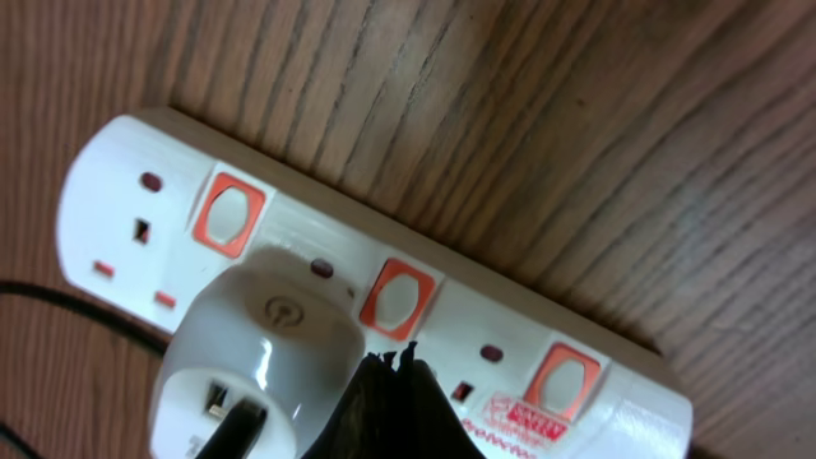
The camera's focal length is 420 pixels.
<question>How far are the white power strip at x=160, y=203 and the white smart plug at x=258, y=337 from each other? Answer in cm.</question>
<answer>5.6</answer>
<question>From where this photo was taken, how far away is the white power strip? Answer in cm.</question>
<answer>11.9</answer>
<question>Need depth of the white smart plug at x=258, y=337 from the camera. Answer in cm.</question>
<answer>9.2</answer>
